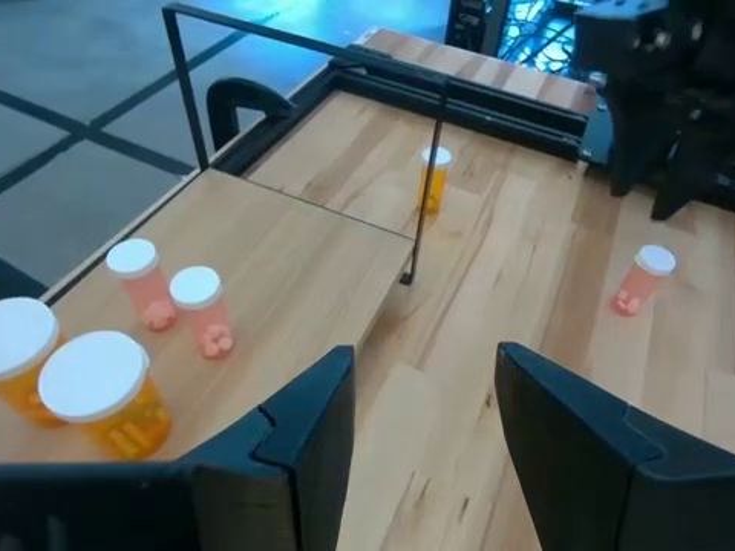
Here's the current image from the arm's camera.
(1) Which way would a fan aimed from the small orange bottle seen at (656, 262) at the white cap seen at (5, 337) push the air, left or right as seen by the camera?
Solution: left
(2) In the camera image, does the white cap seen at (5, 337) fail to be on the gripper's right?
Solution: yes
(3) If someone slid the small orange bottle seen at (656, 262) farther out on the gripper's same side, would it move left or right as seen by the camera?
Solution: right
(4) Is `depth(the small orange bottle seen at (656, 262)) - depth(the white cap seen at (5, 337))` negative or positive?
Solution: positive
(5) Should the photographer's focus distance for the white cap seen at (5, 337) be set nearer or farther compared with that for the small orange bottle seen at (656, 262)?
Solution: nearer
